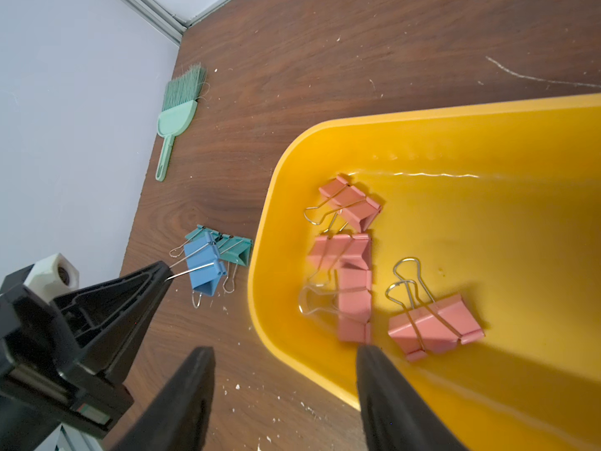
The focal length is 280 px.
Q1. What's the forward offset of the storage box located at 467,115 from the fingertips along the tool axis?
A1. 10.0 centimetres.

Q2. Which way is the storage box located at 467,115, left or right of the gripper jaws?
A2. Right.

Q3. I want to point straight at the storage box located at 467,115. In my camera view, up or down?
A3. Up.

